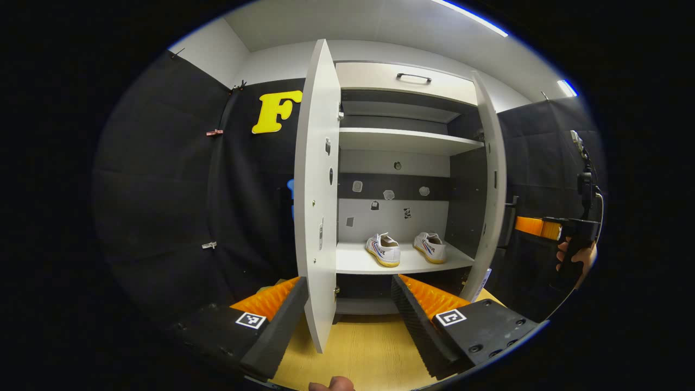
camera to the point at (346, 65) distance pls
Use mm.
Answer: Somewhere near 422 millimetres.
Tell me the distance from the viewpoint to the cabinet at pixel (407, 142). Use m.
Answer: Depth: 0.539 metres.
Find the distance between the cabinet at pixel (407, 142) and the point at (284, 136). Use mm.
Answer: 648 millimetres or so.
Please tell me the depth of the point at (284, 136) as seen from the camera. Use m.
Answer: 0.850 metres from the camera.
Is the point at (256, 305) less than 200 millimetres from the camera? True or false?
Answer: true
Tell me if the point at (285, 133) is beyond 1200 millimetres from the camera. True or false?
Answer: false
